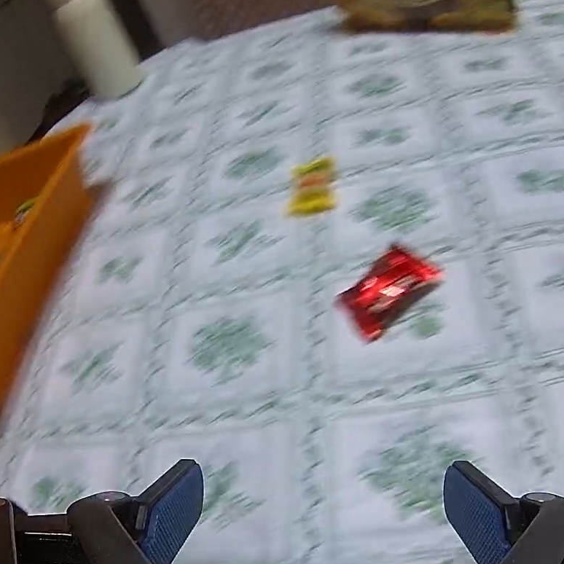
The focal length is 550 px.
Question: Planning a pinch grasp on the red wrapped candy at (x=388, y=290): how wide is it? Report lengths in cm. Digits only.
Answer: 2.9

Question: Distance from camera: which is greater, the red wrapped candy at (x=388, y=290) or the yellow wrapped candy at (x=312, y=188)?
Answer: yellow wrapped candy

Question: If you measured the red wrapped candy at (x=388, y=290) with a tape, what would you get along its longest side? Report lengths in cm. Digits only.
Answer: 5.1

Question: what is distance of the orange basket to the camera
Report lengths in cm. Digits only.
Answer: 36.9

